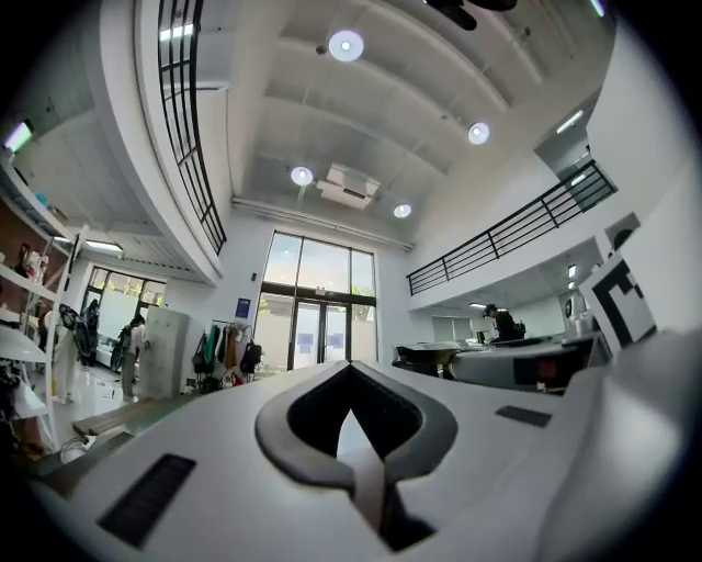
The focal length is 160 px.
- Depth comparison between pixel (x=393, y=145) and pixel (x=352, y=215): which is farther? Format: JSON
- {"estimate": "pixel (x=352, y=215)"}
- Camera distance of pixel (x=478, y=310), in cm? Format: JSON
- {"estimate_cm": 634}
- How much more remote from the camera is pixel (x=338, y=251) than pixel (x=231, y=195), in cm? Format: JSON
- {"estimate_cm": 189}
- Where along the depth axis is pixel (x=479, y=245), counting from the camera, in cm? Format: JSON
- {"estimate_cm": 365}
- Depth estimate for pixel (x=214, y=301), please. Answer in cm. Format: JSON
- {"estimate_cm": 326}
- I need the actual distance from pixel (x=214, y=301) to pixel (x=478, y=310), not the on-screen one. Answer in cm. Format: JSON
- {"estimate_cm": 957}
